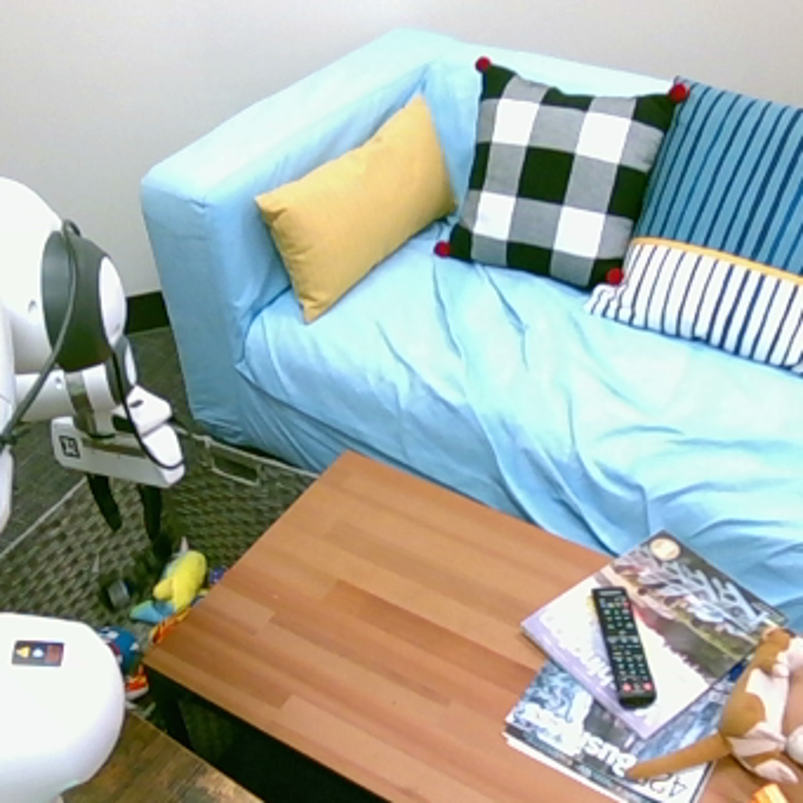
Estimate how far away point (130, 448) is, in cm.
125.1
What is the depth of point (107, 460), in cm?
128.0
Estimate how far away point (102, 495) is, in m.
1.334
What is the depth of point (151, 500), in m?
1.306
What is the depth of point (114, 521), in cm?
135.7
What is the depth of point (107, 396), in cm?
111.4
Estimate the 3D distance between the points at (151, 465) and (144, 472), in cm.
2.0
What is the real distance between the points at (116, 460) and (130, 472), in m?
0.025
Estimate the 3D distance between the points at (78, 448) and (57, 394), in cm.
20.7
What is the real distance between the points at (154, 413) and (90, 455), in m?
0.132
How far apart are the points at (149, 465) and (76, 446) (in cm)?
12.3
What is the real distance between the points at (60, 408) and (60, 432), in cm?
19.6
